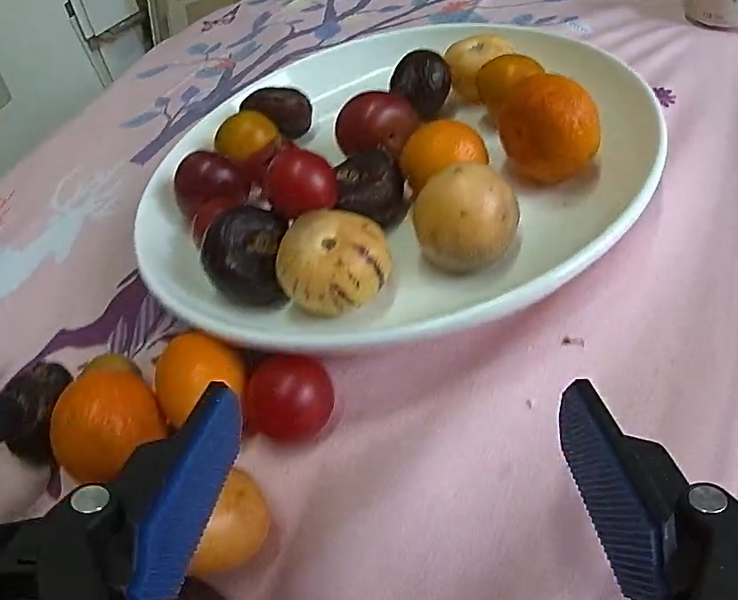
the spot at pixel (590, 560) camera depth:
127 mm
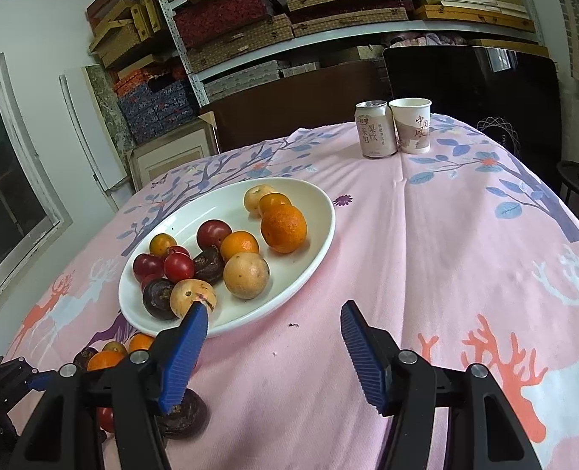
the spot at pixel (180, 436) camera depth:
134 mm
